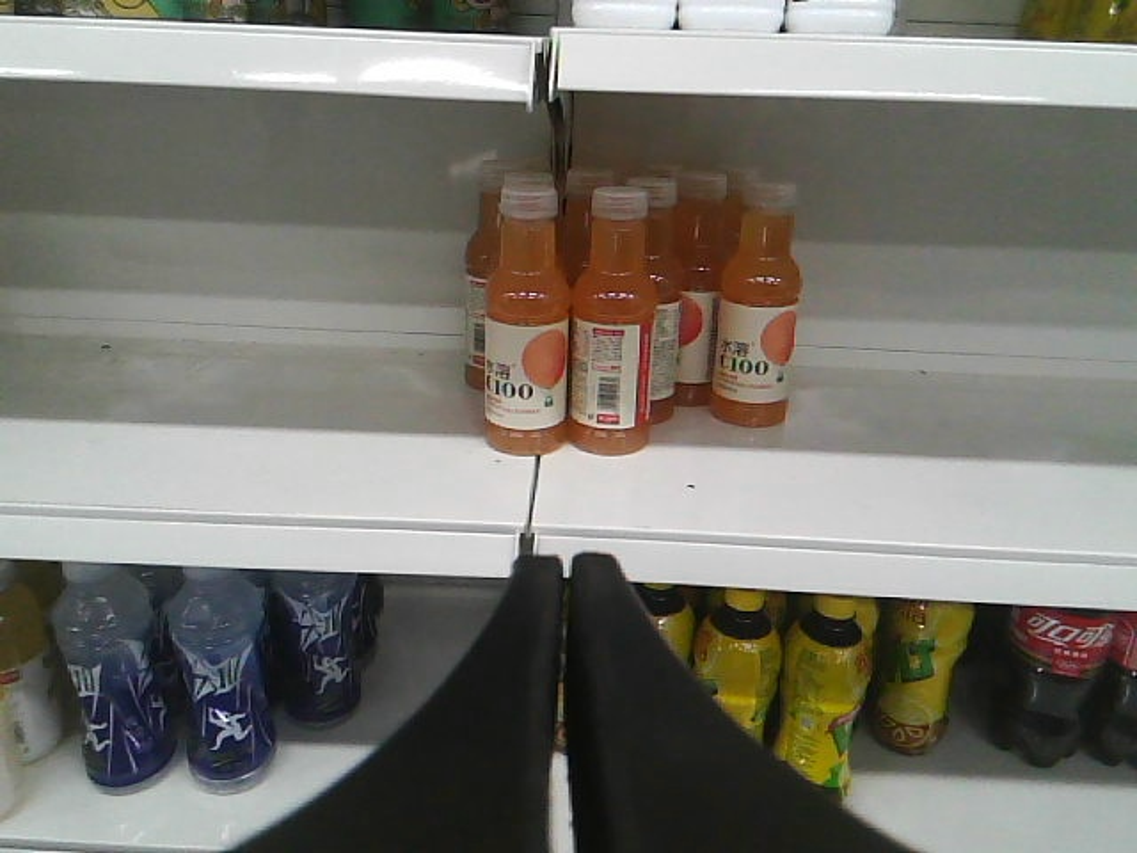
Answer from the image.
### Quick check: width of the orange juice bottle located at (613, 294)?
56 mm

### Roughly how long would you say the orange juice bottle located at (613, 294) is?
195 mm

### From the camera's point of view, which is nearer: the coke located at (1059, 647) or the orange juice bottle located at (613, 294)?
the orange juice bottle

